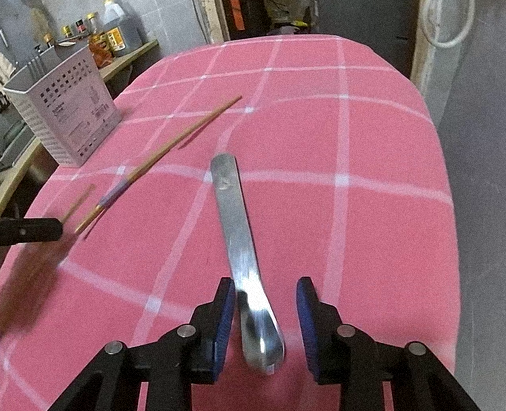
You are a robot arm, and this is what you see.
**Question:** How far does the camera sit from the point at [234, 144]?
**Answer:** about 211 mm

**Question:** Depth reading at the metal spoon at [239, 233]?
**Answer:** about 153 mm

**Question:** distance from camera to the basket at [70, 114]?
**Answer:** about 234 mm

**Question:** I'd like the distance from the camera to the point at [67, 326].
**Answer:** about 128 mm

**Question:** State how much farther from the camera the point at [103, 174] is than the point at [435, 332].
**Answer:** about 140 mm

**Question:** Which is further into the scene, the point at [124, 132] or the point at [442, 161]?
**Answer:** the point at [124, 132]

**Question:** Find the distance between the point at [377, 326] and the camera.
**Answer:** about 104 mm

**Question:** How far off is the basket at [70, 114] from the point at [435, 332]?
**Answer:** about 410 mm

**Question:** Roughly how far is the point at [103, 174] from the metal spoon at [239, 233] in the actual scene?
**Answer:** about 183 mm

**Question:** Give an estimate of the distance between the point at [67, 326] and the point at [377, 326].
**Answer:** about 210 mm

